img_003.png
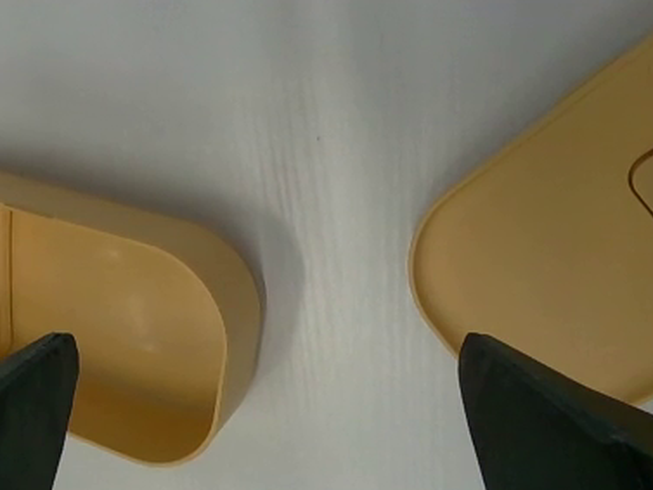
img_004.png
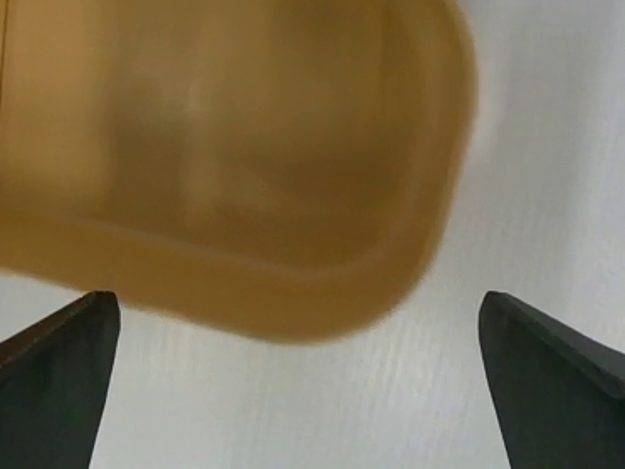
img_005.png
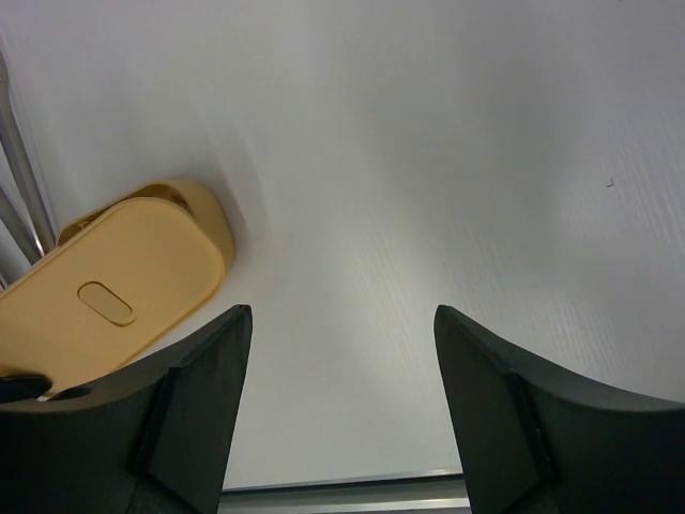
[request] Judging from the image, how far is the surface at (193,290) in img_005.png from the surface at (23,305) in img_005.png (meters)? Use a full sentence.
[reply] The distance of the surface at (193,290) in img_005.png from the surface at (23,305) in img_005.png is about 0.119 m.
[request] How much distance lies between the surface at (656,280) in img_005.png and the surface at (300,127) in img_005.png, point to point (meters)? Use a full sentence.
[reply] A string stretched from the surface at (656,280) in img_005.png to the surface at (300,127) in img_005.png would measure 0.271 m.
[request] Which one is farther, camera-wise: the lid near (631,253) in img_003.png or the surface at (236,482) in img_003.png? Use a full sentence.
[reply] Between the lid near (631,253) in img_003.png and the surface at (236,482) in img_003.png, the more distant from the lens is the surface at (236,482) in img_003.png.
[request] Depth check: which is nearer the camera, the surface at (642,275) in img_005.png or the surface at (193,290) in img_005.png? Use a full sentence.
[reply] Of the two, the surface at (642,275) in img_005.png and the surface at (193,290) in img_005.png, the one nearest the camera is the surface at (642,275) in img_005.png.
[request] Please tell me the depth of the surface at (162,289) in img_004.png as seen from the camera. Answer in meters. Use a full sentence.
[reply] The camera is separated from the surface at (162,289) in img_004.png by 0.182 m.
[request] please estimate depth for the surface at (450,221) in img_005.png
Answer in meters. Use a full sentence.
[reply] The z-distance from the camera to the surface at (450,221) in img_005.png is 0.304 m.
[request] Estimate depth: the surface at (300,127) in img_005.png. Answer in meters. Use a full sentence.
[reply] The photo places the surface at (300,127) in img_005.png at a depth of 0.331 m.
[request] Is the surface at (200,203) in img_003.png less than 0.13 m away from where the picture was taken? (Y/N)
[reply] N
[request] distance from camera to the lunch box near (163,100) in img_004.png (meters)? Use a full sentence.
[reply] The lunch box near (163,100) in img_004.png sits 0.191 m from the camera.
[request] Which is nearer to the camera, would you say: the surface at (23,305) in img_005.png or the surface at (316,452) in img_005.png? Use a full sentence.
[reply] Comparing the surface at (23,305) in img_005.png and the surface at (316,452) in img_005.png, the smaller distance from the camera belongs to the surface at (23,305) in img_005.png.
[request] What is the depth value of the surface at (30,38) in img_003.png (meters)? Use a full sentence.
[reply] Looking through the camera, the surface at (30,38) in img_003.png is about 0.292 m away.
